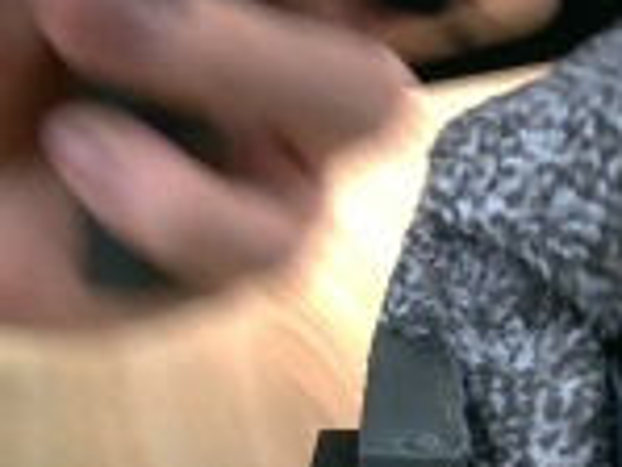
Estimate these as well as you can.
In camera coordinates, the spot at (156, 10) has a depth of 14 centimeters.
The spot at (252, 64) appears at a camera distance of 15 centimeters.
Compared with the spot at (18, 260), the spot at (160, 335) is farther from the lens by 13 centimeters.
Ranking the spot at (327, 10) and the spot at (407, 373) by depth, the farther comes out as the spot at (327, 10).
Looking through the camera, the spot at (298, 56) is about 15 centimeters away.
